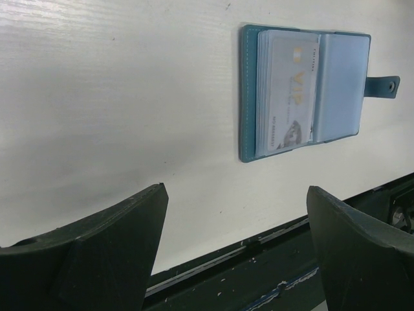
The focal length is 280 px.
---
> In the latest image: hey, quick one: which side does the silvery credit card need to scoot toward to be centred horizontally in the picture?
Left
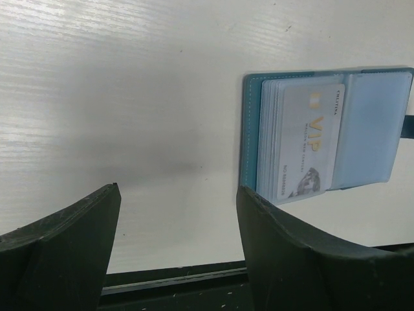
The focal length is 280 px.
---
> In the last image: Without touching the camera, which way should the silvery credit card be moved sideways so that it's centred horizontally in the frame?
Left
